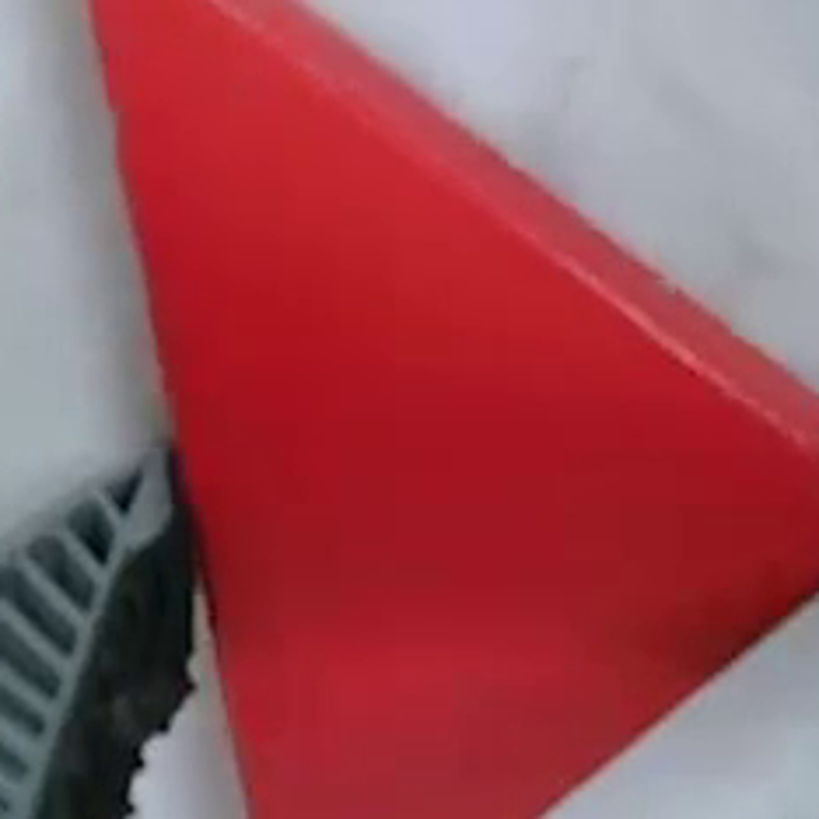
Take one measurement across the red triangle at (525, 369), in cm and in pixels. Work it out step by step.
Physical size ≈ 3.9 cm
Edge pixels: (181, 438), (727, 330)
Size in the image = sqrt((727 - 181)^2 + (438 - 330)^2) = 557 px
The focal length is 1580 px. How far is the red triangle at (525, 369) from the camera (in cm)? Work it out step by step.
Distance from the camera = focal length * physical size / size in the image = 1580 * 3.9 / 557 = 11.1 cm
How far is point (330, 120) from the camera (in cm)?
9.9
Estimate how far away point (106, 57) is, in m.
0.100
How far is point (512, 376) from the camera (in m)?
0.107
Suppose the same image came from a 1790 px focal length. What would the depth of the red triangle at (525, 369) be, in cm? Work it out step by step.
Distance from the camera = focal length * physical size / size in the image = 1790 * 3.9 / 557 = 12.5 cm
